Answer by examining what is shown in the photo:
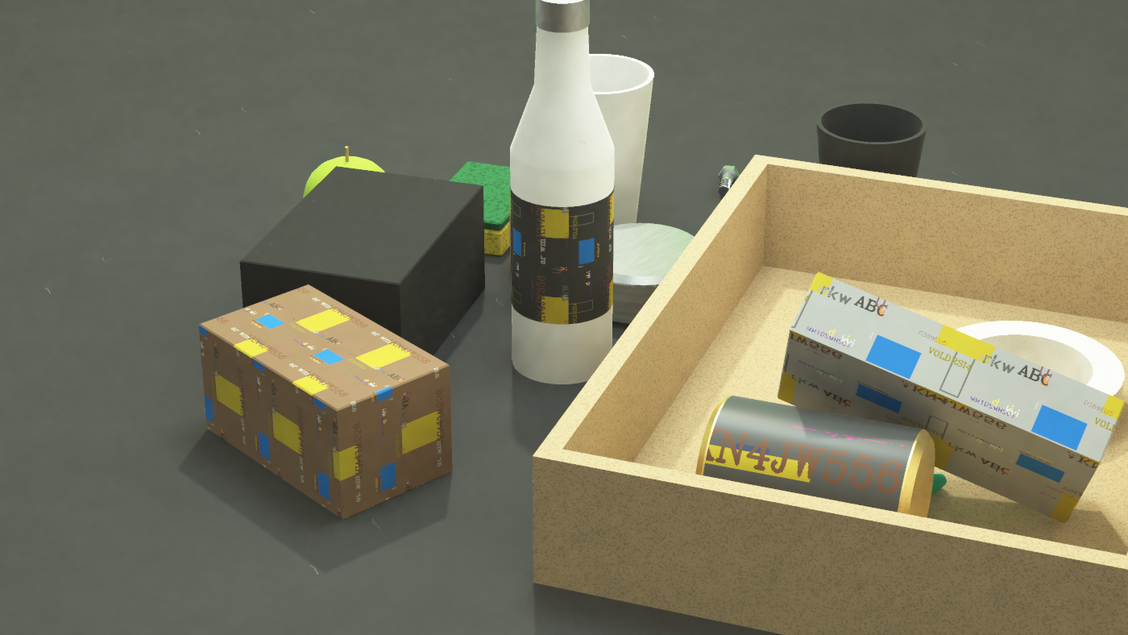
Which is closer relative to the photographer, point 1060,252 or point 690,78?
point 1060,252

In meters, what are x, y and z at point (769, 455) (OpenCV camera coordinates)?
(0.103, 0.069, 1.159)

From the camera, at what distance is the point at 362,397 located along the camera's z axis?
120.9cm

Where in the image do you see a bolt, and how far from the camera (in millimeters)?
[727,179], 1601 millimeters

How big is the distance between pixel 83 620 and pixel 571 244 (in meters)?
0.355

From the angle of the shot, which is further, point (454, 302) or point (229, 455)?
point (454, 302)

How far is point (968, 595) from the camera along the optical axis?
1.090 meters

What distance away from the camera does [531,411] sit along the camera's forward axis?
1333mm

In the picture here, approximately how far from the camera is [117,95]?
1.764 m

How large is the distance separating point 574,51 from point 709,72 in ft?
1.762

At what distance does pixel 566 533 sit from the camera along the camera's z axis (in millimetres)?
1156

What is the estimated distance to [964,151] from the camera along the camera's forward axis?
1.670 meters

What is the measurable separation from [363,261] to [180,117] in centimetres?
43.6

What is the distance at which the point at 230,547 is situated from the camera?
1.206 meters

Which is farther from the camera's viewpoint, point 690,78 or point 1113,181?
point 690,78

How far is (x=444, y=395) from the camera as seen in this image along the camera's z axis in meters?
1.247

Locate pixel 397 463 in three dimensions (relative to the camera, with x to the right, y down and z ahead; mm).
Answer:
(-89, 79, 1242)

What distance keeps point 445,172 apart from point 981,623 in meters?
0.660
